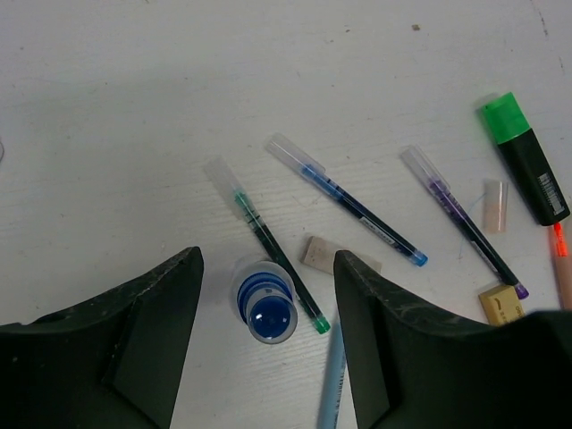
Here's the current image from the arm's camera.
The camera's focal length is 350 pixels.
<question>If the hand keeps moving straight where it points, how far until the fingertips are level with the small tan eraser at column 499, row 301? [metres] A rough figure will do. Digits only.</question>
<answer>0.03</answer>
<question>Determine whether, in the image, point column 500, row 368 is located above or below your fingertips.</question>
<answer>Below.</answer>
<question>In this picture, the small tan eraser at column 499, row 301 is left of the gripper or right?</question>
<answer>right</answer>
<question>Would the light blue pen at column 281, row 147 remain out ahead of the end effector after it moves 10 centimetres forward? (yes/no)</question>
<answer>Yes.</answer>
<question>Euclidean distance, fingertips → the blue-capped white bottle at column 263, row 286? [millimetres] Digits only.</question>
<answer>19</answer>
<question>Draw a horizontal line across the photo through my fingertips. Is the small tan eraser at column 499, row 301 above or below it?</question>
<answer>Below.</answer>
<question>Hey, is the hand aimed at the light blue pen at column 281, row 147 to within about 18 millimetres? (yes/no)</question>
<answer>No.</answer>
